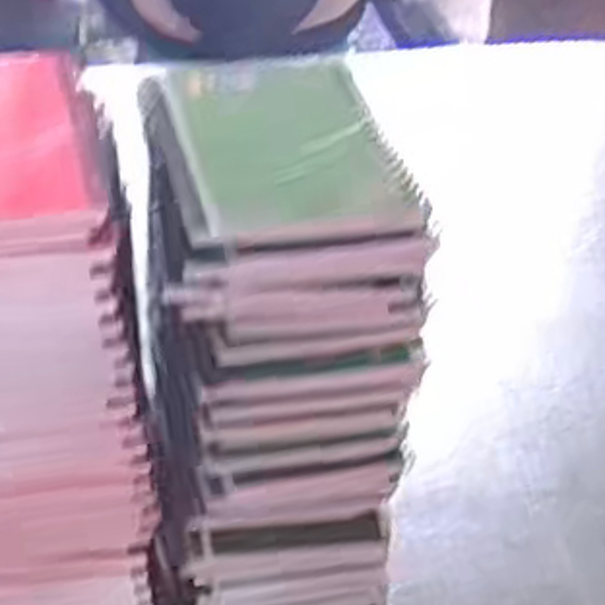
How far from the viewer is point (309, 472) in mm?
522

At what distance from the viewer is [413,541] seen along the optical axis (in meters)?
0.70

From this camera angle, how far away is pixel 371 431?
520mm

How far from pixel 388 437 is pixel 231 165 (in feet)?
0.46

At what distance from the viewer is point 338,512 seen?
542mm

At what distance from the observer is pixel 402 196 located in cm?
47.0

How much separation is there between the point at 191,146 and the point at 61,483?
0.501 feet

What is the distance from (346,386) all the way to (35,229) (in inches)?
5.65

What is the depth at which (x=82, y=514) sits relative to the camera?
51.9cm

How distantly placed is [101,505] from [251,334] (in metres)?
0.11

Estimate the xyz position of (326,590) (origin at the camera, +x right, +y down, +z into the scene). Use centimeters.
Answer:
(1.3, 14.6, 59.5)

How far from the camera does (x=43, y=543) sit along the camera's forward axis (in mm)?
523

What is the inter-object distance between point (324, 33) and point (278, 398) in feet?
4.90

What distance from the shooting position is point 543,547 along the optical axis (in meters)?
0.71

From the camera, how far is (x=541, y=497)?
0.74 m

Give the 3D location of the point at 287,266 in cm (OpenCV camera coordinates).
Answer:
(-0.6, -1.3, 46.4)

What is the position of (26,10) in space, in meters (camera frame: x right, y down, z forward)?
(-0.558, -0.581, 2.487)

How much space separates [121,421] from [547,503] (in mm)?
338
